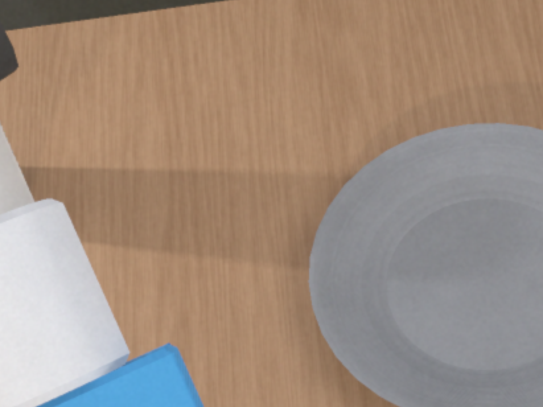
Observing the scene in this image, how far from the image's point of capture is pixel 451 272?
1.068m

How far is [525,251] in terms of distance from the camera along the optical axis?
106.9 cm

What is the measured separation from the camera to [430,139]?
1.107 m

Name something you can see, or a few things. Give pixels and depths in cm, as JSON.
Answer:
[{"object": "plate", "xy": [488, 274], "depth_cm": 106.4}]

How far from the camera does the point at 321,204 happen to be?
1.116m

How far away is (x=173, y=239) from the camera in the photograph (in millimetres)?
1116

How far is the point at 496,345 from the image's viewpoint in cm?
103.4

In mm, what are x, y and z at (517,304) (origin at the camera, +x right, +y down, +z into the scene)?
(154, 63, 1048)

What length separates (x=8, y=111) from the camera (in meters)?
1.197

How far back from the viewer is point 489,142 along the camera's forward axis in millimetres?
1104
